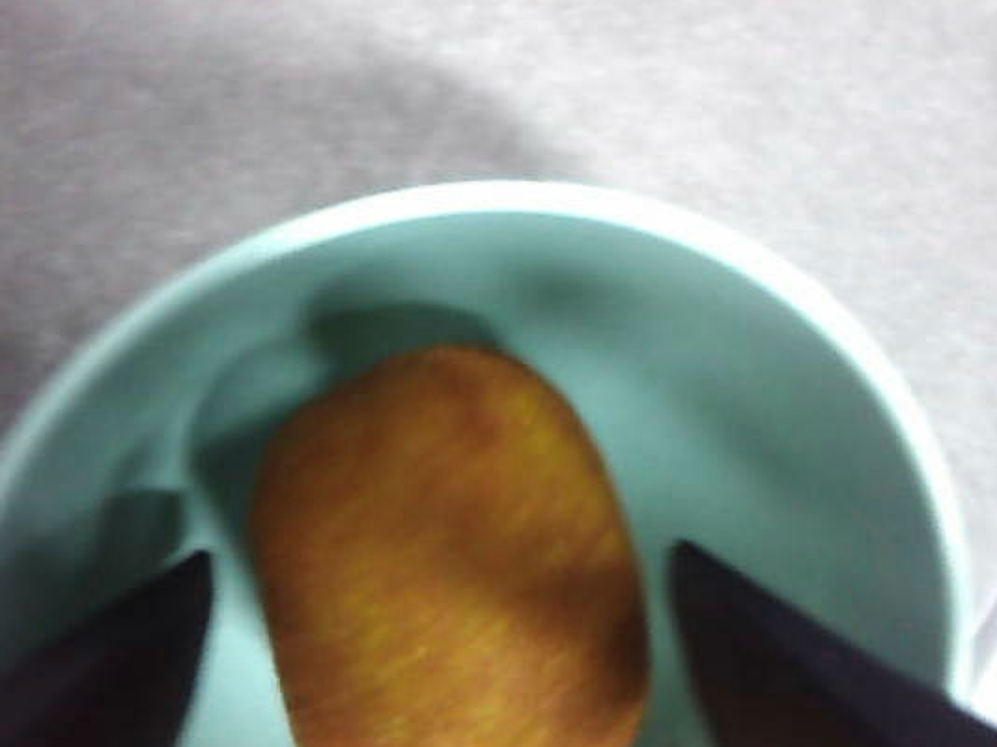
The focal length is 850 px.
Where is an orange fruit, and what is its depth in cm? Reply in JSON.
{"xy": [449, 579], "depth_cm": 10.2}
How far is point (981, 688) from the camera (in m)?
0.176
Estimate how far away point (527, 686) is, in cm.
10.5
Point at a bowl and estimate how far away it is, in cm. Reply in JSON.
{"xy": [807, 402], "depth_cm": 10.9}
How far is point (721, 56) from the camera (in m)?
0.148
